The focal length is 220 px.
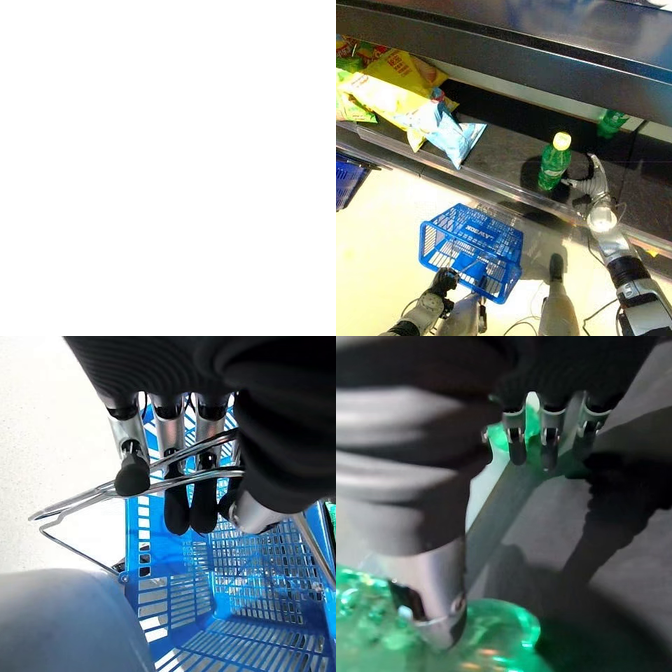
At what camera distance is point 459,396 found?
5.0 cm

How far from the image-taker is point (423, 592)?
0.235 ft

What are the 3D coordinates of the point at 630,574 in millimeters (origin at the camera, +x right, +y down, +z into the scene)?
(69, 39, 117)

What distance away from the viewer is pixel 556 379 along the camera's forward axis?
78mm

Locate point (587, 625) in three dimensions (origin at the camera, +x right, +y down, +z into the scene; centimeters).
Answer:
(4.8, 7.0, 12.2)

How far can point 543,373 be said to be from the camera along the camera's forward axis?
0.243 feet

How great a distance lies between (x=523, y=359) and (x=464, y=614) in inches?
3.54

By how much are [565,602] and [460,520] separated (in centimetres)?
11.0

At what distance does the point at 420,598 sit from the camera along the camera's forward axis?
0.237 ft

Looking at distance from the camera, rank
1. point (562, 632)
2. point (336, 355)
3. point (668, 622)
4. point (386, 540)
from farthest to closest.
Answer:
point (562, 632) → point (668, 622) → point (386, 540) → point (336, 355)

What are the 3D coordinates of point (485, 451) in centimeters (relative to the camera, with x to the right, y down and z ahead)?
(-0.5, -1.5, 6.5)

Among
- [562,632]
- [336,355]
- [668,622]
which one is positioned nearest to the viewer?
[336,355]

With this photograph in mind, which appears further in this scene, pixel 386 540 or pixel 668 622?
pixel 668 622

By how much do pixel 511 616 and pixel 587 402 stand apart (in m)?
0.12

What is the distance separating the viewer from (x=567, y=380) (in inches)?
3.10

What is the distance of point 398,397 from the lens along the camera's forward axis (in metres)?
0.04

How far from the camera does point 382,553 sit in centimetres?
6.6

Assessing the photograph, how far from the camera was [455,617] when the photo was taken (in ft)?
0.27

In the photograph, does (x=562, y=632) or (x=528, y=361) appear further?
(x=562, y=632)

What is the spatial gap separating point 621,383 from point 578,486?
11.5 centimetres

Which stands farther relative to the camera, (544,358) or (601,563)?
(601,563)
